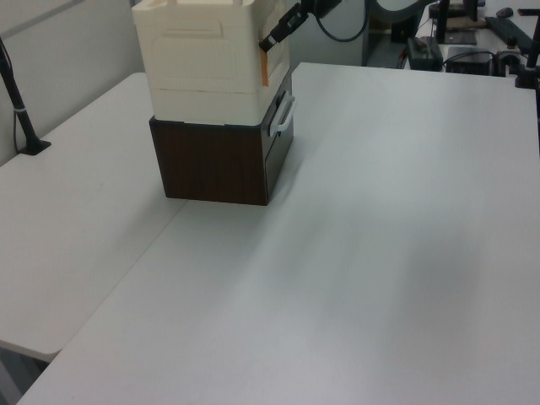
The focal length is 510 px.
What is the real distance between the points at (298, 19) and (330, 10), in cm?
6.3
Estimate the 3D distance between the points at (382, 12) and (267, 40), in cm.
26.9
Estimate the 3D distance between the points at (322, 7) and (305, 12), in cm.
3.2
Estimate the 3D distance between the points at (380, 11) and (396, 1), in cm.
3.3
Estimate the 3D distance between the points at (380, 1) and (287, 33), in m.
0.21
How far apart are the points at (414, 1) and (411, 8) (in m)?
0.01
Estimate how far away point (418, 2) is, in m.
0.80
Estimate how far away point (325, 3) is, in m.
0.94
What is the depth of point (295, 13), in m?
0.96
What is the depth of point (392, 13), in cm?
81.6
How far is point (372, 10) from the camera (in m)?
0.84
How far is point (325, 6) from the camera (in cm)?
94.2
